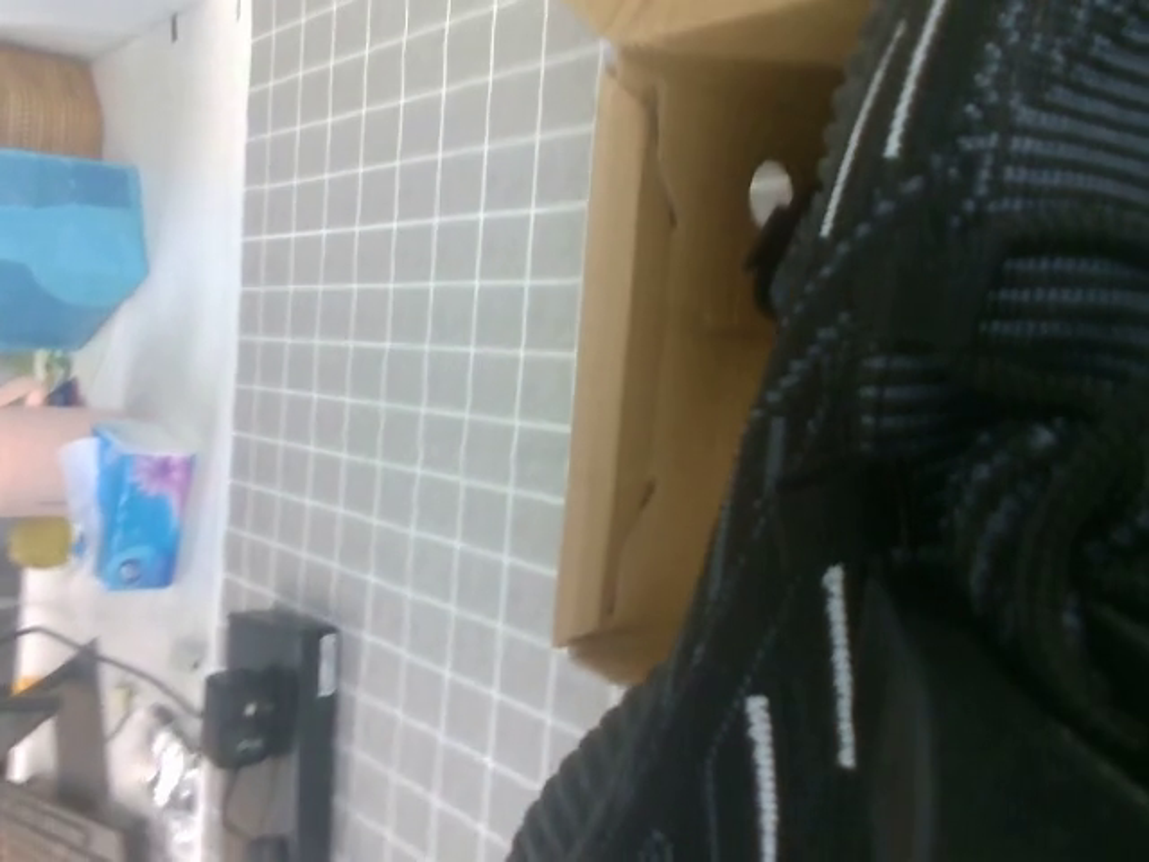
in the photo, does the blue carton at (x=146, y=471) have to go down or up to get to the blue tissue pack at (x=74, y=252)?
A) down
B) up
Answer: B) up
Getting the blue tissue pack to the box at (x=715, y=88) means moving it which way on screen, right or left?
A) right
B) left
Answer: A) right
camera-relative depth of the blue tissue pack versus the box at (x=715, y=88): closer or farther?
A) closer
B) farther
Answer: B) farther
left or right: which way does the box at (x=715, y=88) go to reach the blue carton at (x=146, y=471)?
A) left
B) right
Answer: A) left
